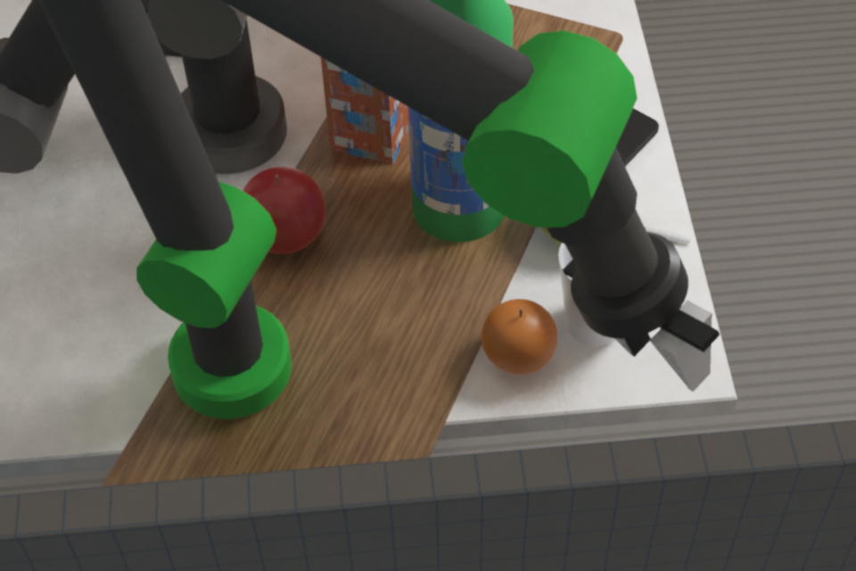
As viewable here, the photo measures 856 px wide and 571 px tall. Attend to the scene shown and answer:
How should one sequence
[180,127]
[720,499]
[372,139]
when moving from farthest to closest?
[372,139], [180,127], [720,499]

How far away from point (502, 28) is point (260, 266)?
12.85 inches

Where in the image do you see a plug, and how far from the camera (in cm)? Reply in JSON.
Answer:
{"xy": [669, 235], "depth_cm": 135.1}

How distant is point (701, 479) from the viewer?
2.012ft

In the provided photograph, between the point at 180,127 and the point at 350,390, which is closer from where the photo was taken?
the point at 180,127

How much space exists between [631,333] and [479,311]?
38.1 centimetres

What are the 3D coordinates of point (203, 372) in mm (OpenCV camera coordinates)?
(-187, 72, 1232)

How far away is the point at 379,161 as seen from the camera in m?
1.417

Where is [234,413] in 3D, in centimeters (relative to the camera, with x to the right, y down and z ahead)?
(-16.2, 10.7, 123.5)

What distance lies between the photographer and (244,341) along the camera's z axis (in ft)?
3.943

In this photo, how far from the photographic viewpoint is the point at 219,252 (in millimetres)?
1107

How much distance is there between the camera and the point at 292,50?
1516 mm

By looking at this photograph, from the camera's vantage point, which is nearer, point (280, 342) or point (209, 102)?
point (280, 342)

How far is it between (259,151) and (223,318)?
1.033 feet

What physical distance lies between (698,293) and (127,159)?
1.779 feet

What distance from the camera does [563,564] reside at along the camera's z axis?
2.179 feet

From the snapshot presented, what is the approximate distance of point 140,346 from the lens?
1295 mm

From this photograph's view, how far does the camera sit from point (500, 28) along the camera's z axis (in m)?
1.177
